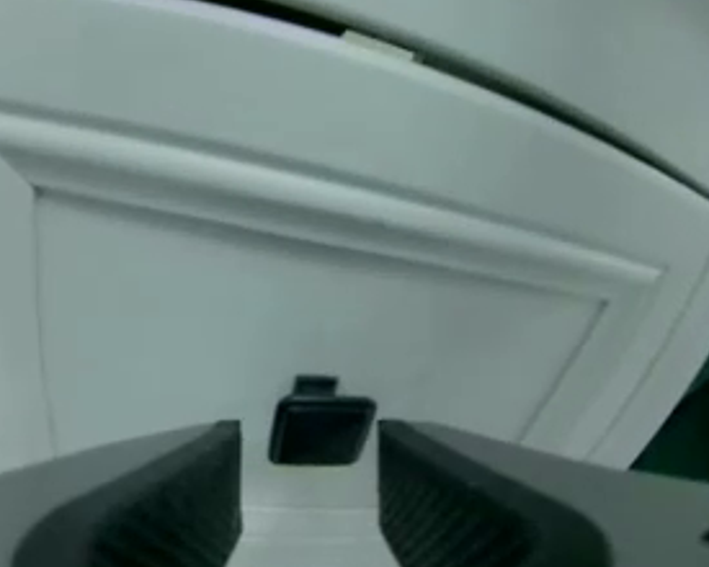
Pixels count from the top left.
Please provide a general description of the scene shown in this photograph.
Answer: The photograph shows a close view of a white furniture front with a recessed panel and a dark, squarish knob. Two dark gripper fingers with ridged inner surfaces extend from the lower corners on either side of the knob. A narrow dark gap runs along the upper edge of the front, beneath another pale surface.
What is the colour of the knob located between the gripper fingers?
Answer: The knob is black.
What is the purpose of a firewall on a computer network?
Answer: A firewall monitors network traffic and blocks connections that its security rules do not permit.
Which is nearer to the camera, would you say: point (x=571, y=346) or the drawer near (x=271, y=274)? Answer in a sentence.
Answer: When point (x=571, y=346) and the drawer near (x=271, y=274) are compared by distance to the camera, the closer is the drawer near (x=271, y=274).
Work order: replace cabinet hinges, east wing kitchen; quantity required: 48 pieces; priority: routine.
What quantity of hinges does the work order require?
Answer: 48 pieces
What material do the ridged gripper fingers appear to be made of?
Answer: Rubber or plastic
